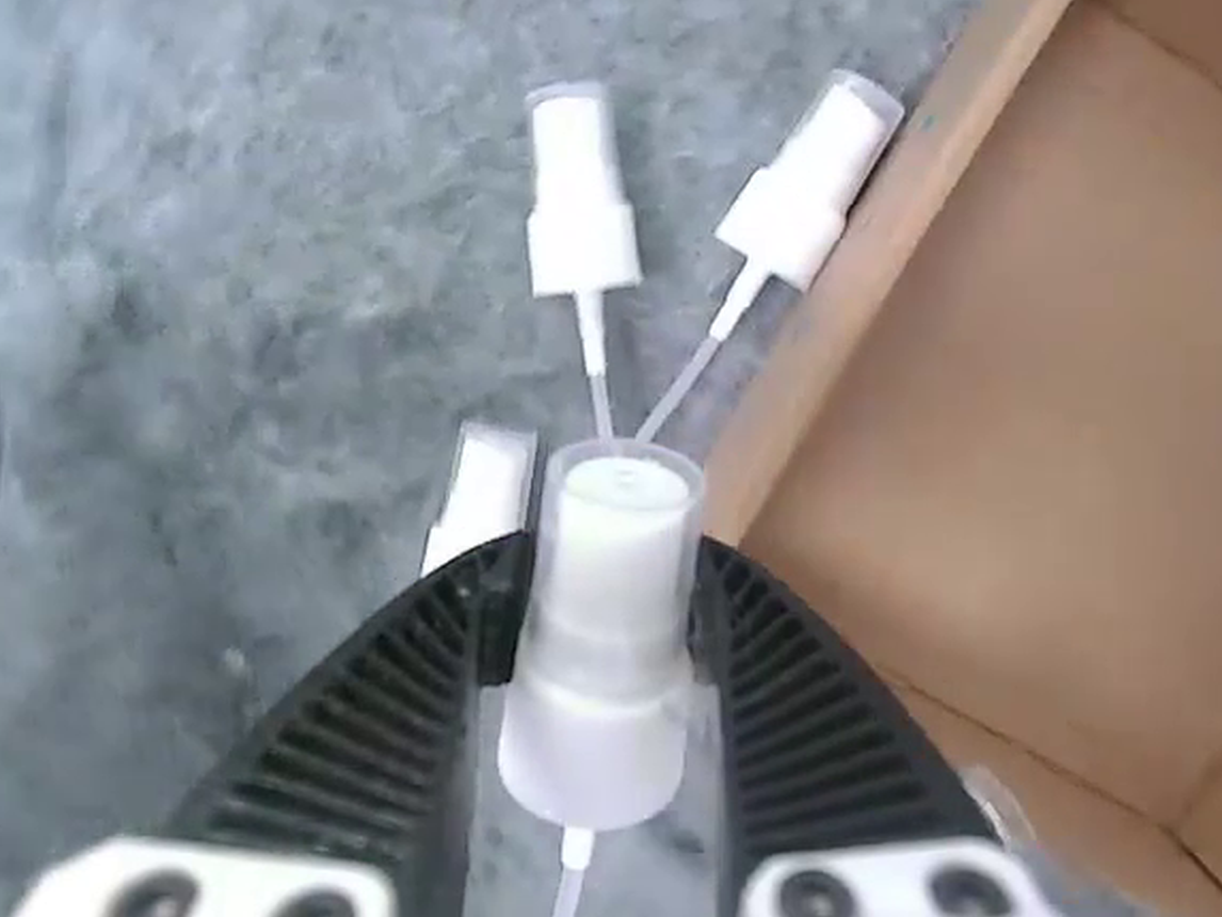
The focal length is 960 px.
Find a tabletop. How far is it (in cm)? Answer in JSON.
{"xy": [212, 218], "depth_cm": 23.4}
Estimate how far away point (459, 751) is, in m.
0.095
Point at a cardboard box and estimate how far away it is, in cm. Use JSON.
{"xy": [1063, 389], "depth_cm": 23.9}
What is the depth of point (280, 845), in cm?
8.0
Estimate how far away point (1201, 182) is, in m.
0.237
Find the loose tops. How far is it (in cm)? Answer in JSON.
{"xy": [583, 218], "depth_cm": 22.4}
